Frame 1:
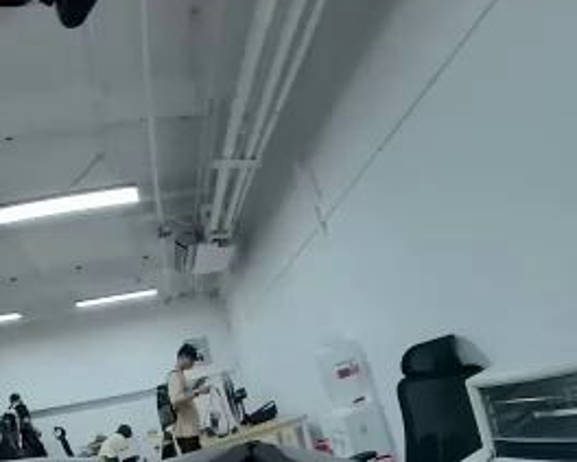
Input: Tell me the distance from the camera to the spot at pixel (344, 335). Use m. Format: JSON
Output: {"estimate_m": 2.31}
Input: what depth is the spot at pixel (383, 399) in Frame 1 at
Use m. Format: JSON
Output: {"estimate_m": 1.92}
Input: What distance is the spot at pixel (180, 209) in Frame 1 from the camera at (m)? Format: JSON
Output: {"estimate_m": 4.00}
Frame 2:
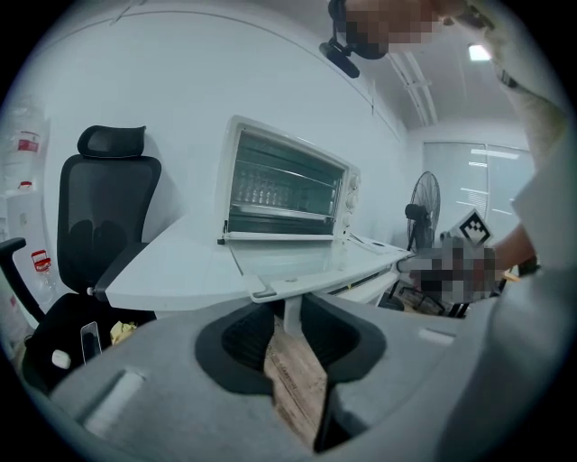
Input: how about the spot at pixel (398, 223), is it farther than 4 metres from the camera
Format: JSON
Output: {"estimate": false}
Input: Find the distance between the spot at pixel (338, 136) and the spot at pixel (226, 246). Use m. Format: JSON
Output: {"estimate_m": 1.15}
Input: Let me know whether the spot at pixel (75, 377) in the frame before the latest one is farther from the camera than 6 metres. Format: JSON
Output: {"estimate": false}
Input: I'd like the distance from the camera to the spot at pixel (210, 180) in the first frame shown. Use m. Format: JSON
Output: {"estimate_m": 3.08}
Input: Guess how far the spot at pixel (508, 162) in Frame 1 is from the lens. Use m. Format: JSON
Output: {"estimate_m": 1.13}
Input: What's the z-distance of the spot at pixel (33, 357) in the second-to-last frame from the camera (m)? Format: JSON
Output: {"estimate_m": 4.21}
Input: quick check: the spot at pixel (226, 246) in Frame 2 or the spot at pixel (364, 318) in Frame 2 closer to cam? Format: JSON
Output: {"estimate": "spot at pixel (364, 318) in Frame 2"}
